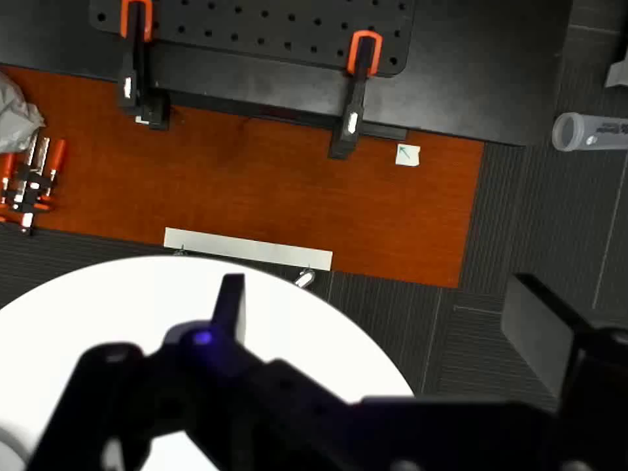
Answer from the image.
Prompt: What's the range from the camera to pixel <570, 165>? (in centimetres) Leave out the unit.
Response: 130.7

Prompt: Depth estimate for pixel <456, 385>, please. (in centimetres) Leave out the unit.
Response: 135.0

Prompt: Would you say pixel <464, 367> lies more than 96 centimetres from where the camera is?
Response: yes

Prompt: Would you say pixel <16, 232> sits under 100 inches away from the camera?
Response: yes

